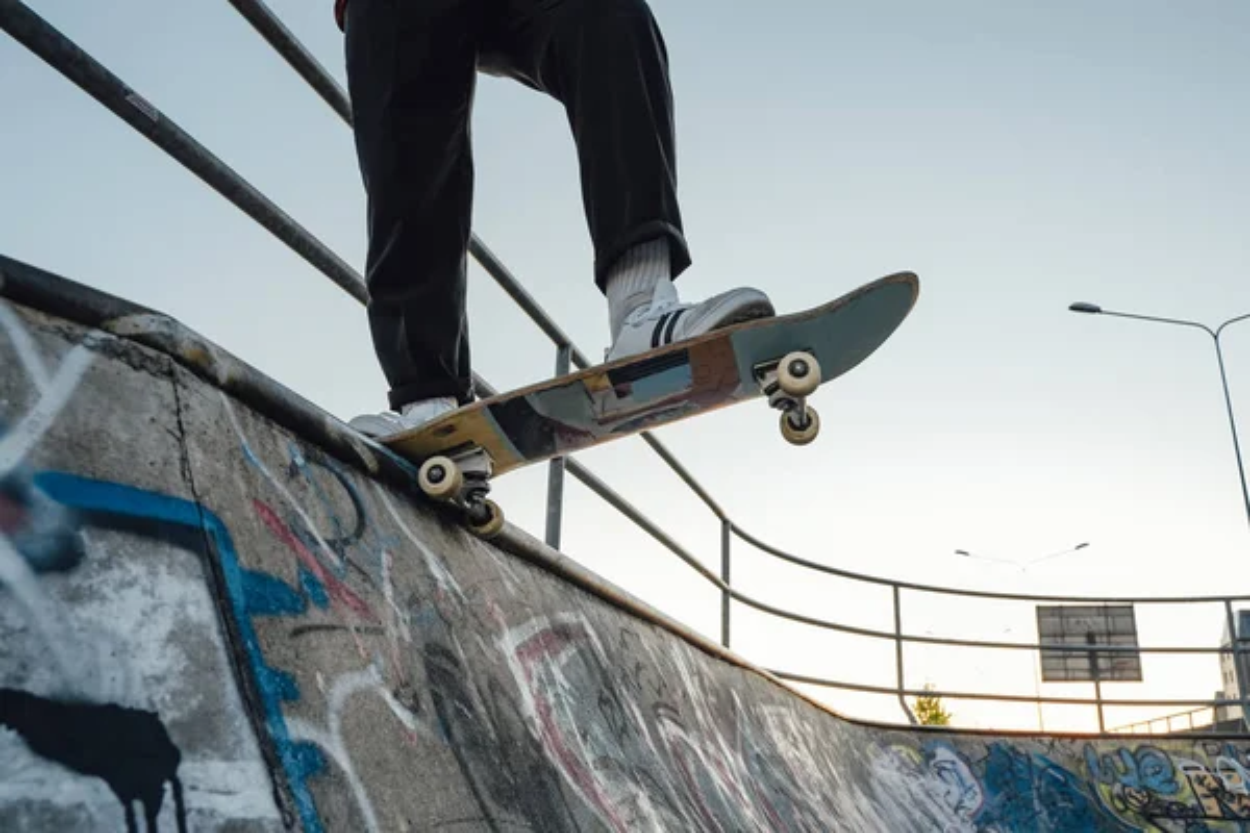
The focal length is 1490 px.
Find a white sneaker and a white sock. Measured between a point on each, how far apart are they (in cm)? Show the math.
White sneaker: pixel (684, 319), depth: about 209.2 cm
White sock: pixel (636, 280), depth: about 218.6 cm
Gap in the image plane: about 9.3 cm
Depth gap = 218.6 - 209.2 = 9.4 cm
Distance = sqrt(gap in the image plane^2 + depth gap^2) = sqrt(9.3^2 + 9.4^2) = 13.2 cm
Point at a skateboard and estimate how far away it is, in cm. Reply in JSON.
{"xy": [655, 394], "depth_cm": 215.0}
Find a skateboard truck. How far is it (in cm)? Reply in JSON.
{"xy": [792, 394], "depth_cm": 208.3}
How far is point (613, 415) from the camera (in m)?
2.20
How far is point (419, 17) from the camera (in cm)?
231.3
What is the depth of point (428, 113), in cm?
234.4
